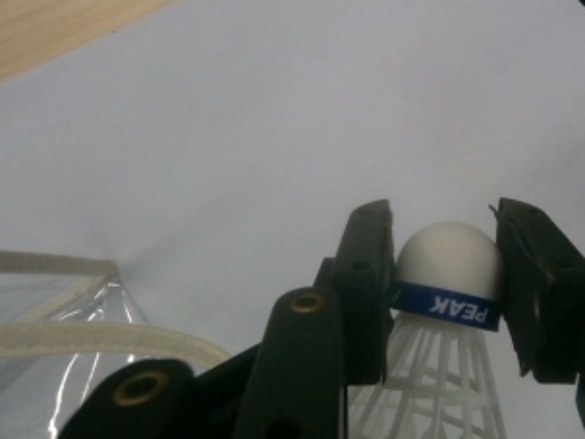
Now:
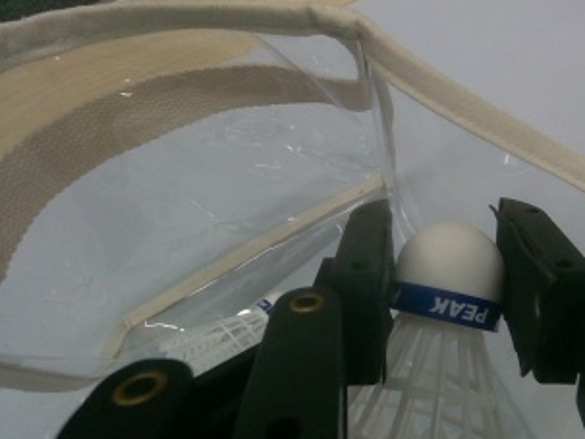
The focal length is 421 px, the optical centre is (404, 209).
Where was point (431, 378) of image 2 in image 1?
moved
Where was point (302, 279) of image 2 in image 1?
[3, 410]
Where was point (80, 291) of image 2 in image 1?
out of view
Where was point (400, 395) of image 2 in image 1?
moved
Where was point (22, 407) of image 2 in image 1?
out of view
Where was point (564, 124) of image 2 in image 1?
[333, 170]
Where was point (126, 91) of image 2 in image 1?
out of view
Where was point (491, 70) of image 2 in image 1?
[245, 119]
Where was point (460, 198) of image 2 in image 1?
[212, 272]
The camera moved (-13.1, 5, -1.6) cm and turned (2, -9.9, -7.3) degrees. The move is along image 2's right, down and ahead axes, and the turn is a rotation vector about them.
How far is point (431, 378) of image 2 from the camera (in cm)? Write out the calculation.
Match in image 1: it moved, so can't triangulate
Depth ~ 8.7 cm
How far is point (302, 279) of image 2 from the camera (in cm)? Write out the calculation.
Match in image 1: (3, 410)
Lens distortion: small
Corrected for the turn = (3, 410) rotated by (-2, 9.9, 7.3) degrees = (100, 357)
Parallax in x = 100 - 302 = -202 px
Pixels from centre = 100 - 404 = -304 px
Depth = (focal length * move right - pixels from centre * move ahead) / parallax = (421 * (-13.1) - (-304) * (-1.6)) / (-202) = (-5515.1 - 486.4) / (-202) = -6001.5 / (-202) = 29.7 cm
